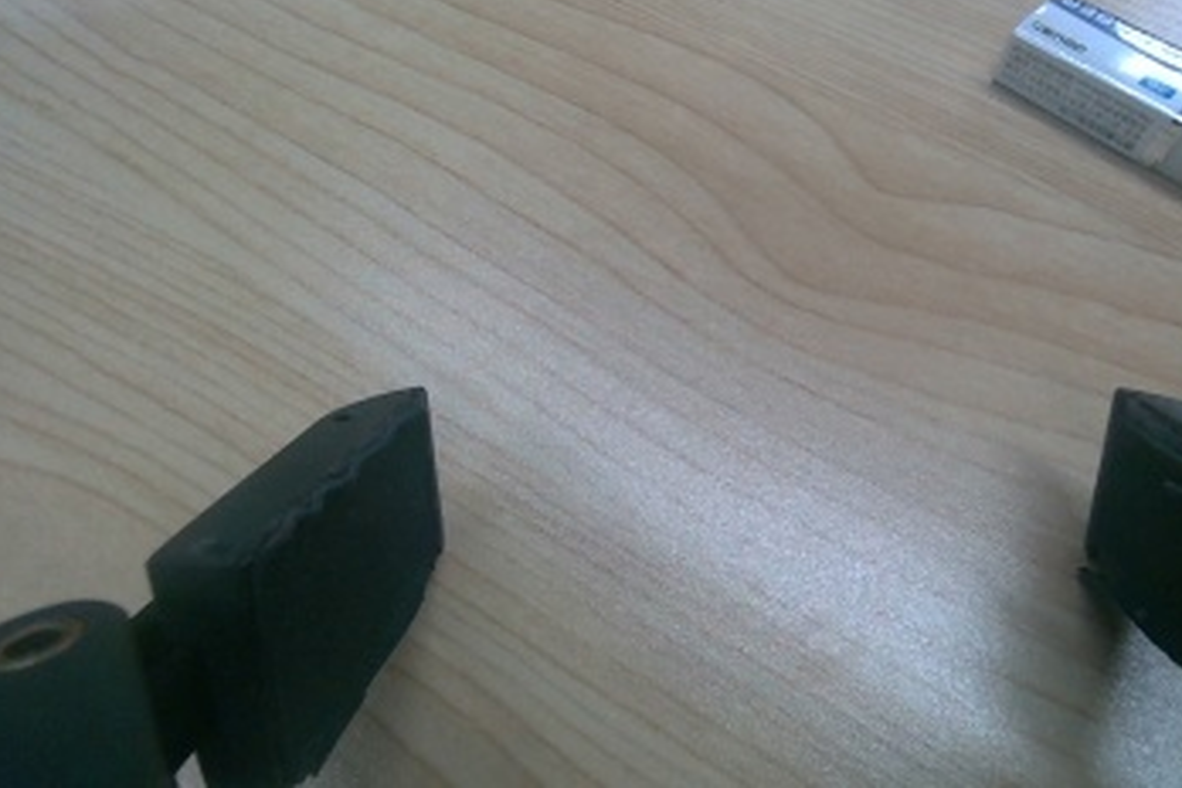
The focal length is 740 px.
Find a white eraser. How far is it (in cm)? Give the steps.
Position in the image: (1115, 83)
Endpoints: (1109, 143), (1163, 41)
Apparent size = √((1163 − 1109)² + (143 − 41)²) = 115 px
True size ≈ 1.9 cm
Distance from the camera = focal length × true size ÷ apparent size = 740 × 1.9 ÷ 115 = 12.2 cm
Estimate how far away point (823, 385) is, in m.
0.111
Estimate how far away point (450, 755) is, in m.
0.088
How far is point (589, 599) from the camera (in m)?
0.096
